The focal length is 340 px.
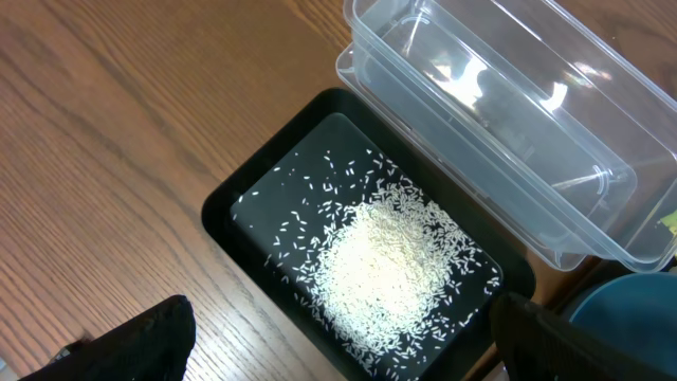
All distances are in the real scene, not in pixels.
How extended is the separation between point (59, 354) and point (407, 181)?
14.23 inches

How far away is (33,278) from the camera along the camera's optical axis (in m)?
0.325

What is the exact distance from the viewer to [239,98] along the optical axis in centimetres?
36.2

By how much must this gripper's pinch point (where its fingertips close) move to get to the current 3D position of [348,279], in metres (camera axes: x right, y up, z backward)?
(0.008, -0.053, -0.240)

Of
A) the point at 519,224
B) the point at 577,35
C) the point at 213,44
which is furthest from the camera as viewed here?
the point at 213,44

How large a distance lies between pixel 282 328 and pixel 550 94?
359 mm

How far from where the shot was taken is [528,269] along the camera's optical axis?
33.8 centimetres

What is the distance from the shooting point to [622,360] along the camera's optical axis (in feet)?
0.199

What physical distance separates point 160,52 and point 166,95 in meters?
0.051

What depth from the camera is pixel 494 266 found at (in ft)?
1.126

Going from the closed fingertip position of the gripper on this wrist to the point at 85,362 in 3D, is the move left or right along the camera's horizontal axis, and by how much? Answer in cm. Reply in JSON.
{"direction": "left", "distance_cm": 4.4}

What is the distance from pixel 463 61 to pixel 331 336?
1.039 ft

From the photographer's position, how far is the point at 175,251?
0.333 m

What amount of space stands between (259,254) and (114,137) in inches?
7.63

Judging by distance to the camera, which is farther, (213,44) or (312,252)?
(213,44)

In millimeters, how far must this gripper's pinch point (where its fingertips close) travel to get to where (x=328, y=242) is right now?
246

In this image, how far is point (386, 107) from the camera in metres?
0.356

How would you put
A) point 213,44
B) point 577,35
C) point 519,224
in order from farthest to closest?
point 213,44
point 519,224
point 577,35

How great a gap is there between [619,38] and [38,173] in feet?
2.142

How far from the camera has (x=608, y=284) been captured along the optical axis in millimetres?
306

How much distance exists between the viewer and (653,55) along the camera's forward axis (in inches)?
15.57

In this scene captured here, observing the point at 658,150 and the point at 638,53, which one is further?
the point at 638,53

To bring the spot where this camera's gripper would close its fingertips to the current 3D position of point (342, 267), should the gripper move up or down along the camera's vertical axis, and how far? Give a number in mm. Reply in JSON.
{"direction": "down", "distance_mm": 41}

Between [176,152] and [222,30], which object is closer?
[176,152]

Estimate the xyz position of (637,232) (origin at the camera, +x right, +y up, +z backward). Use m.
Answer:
(0.239, -0.033, -0.274)

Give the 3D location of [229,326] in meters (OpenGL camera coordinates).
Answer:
(-0.106, -0.128, -0.324)

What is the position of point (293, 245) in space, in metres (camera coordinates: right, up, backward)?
(-0.047, -0.053, -0.339)
